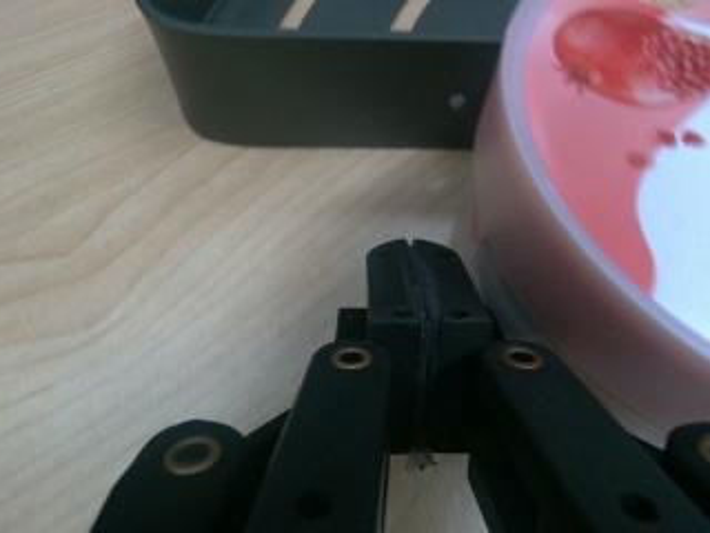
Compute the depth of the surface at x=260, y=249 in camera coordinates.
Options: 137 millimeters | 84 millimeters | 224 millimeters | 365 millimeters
137 millimeters
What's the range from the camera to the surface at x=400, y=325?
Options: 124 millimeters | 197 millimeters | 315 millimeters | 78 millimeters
78 millimeters
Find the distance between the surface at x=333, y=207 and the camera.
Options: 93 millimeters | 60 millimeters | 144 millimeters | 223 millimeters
144 millimeters
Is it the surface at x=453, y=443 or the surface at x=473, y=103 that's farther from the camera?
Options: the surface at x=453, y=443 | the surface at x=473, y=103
the surface at x=473, y=103
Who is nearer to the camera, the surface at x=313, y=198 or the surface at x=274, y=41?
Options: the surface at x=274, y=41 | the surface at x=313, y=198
the surface at x=274, y=41
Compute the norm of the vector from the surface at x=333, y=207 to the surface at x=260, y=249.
25 millimeters
